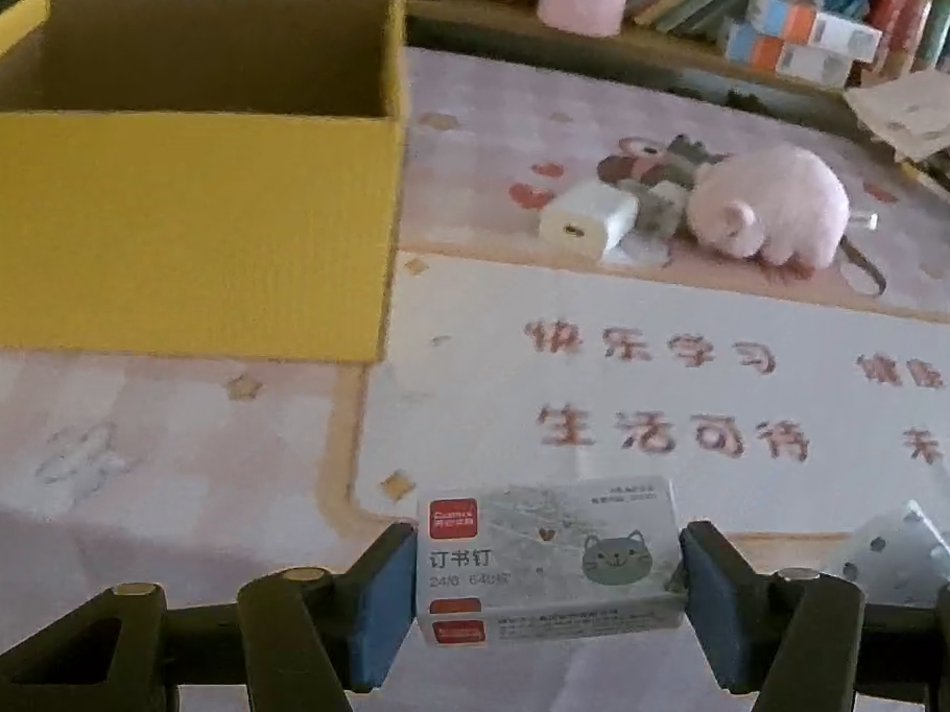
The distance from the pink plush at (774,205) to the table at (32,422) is 41.9 cm.
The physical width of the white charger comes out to 4.8 cm.
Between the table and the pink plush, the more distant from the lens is the pink plush.
